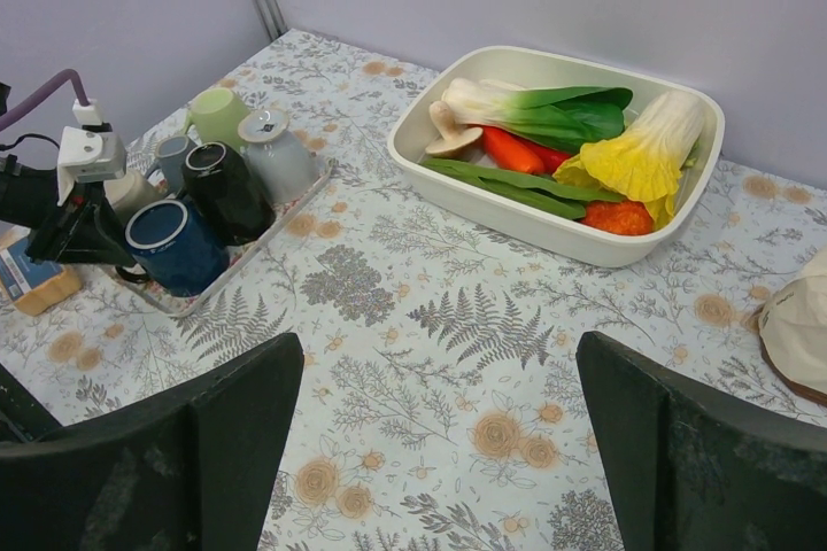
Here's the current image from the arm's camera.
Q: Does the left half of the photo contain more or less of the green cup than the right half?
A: more
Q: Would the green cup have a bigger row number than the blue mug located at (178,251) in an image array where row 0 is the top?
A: no
